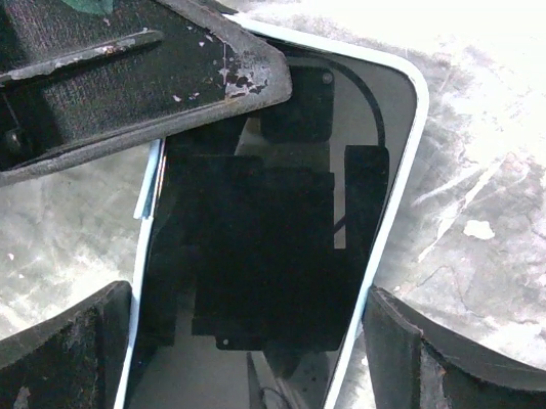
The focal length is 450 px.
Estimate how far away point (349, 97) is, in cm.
13.2
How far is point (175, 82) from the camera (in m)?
0.111
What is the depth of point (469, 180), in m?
0.148
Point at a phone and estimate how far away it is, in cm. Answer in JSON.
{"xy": [274, 186], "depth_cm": 13.9}
